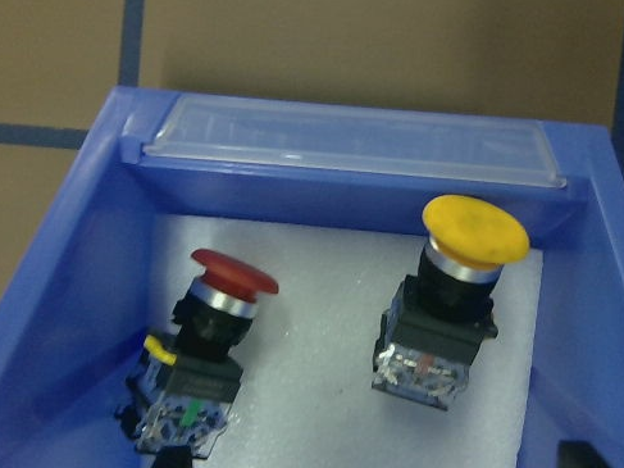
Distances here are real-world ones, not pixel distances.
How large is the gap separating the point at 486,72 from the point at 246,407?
0.632ft

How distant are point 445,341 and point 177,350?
102 millimetres

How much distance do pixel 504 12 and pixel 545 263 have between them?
0.396ft

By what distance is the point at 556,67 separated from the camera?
280mm

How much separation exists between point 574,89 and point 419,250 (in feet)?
0.361

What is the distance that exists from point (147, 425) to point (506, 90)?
0.217 m

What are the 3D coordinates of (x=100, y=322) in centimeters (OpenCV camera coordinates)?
(-8.0, 3.4, 22.7)

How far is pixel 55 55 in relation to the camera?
291 mm

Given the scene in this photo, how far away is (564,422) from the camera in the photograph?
8.79 inches

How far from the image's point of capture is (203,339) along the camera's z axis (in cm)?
23.4

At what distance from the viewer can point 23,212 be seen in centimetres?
29.8

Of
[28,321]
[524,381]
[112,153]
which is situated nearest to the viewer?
[28,321]

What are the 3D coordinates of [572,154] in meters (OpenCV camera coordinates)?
(0.100, -0.030, 0.225)

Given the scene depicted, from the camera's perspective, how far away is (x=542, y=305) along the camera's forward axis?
253 millimetres

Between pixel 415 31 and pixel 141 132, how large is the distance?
0.456 feet

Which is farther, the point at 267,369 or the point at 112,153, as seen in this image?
the point at 267,369

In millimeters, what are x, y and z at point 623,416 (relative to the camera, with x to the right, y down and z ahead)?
(97, 57, 182)

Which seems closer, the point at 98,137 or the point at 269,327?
the point at 98,137

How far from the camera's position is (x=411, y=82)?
283 mm

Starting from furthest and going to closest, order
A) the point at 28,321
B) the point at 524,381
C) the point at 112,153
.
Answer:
the point at 524,381, the point at 112,153, the point at 28,321

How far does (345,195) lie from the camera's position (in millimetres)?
234

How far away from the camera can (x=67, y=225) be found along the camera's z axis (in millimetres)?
201

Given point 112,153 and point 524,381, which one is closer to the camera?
point 112,153
